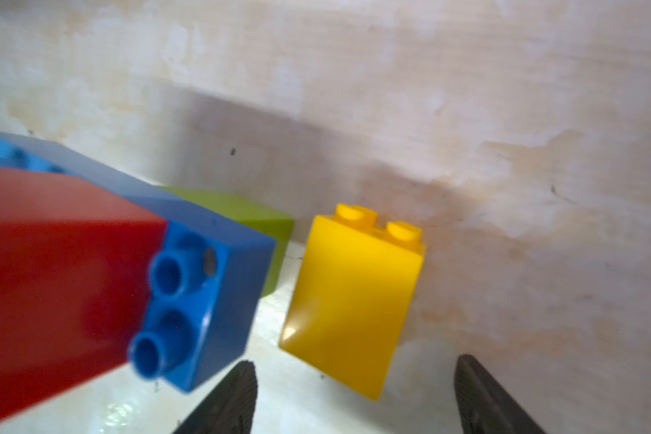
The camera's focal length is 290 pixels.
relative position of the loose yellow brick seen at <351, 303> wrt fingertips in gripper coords 0.2 cm to the left, 3.2 cm up and 0.3 cm back.
